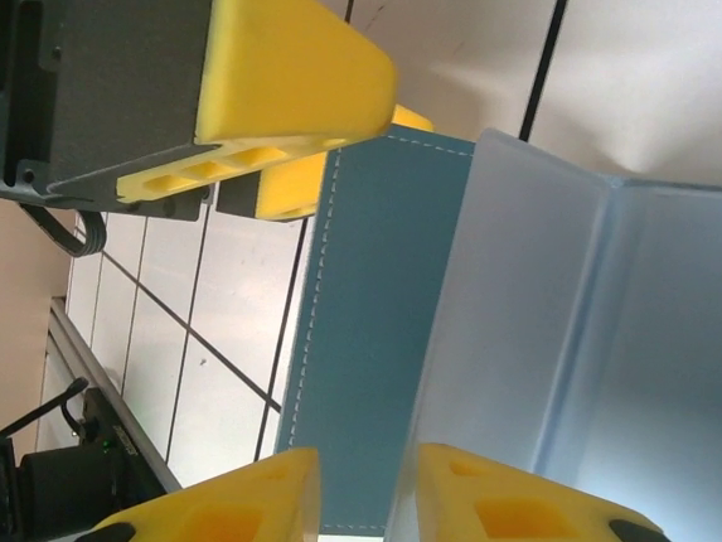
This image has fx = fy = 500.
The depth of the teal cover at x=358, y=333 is 4.5 in.
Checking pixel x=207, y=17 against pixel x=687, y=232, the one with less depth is pixel x=207, y=17.
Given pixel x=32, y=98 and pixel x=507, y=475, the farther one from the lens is pixel x=32, y=98.
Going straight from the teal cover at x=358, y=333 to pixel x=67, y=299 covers 21.6 in.
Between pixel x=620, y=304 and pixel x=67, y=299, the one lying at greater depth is pixel x=67, y=299.
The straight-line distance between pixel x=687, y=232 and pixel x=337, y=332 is 3.4 in.
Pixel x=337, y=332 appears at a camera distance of 4.4 in.
